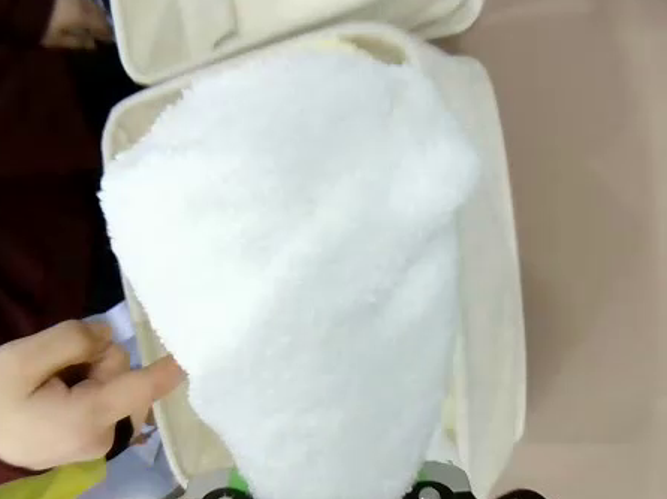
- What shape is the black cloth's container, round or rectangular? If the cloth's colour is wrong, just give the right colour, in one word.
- White
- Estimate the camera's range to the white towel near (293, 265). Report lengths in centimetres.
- Estimated at 8.8 centimeters.
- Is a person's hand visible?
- Yes, a person's hand is visible at the left.
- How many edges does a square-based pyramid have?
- Eight edges
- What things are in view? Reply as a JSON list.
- ["white fluffy cloth", "cream container", "human hand", "gripper tips", "table surface"]
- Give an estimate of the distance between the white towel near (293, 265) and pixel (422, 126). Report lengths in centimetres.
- It's about 3.5 centimeters.
